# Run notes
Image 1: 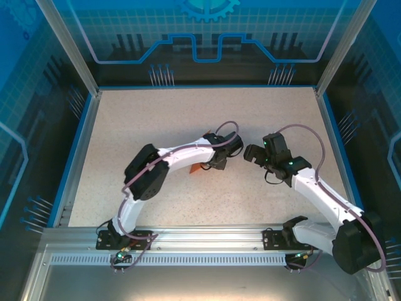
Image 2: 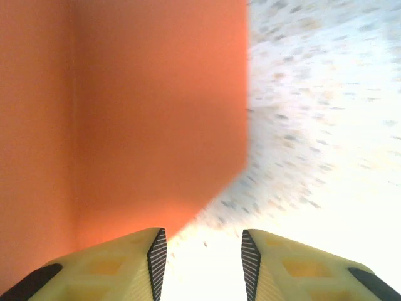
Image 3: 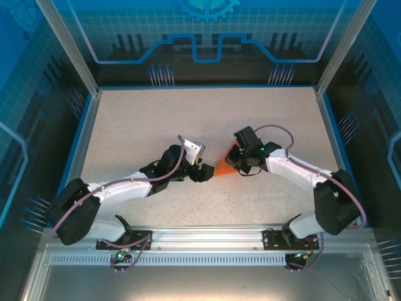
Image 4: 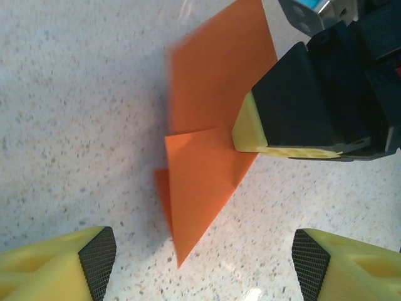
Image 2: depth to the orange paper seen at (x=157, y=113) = 128mm
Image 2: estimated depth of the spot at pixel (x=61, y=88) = 124mm
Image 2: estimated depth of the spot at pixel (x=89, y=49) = 131mm
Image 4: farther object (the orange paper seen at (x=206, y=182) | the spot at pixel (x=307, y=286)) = the orange paper seen at (x=206, y=182)
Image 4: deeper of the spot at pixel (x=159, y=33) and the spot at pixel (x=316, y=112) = the spot at pixel (x=159, y=33)
